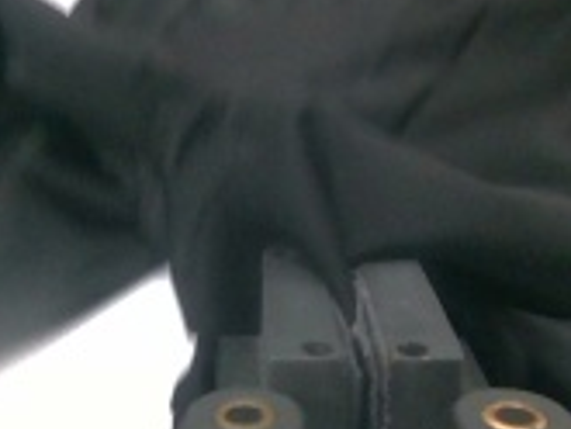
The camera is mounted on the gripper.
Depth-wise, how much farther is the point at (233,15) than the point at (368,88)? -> 5.8 cm.
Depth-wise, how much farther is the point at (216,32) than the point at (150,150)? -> 6.9 cm.
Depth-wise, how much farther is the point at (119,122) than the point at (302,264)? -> 9.9 cm.
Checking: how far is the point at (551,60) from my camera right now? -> 22.3 cm.
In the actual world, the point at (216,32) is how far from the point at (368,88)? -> 7.7 cm.
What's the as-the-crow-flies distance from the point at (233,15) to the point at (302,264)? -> 19.2 cm.
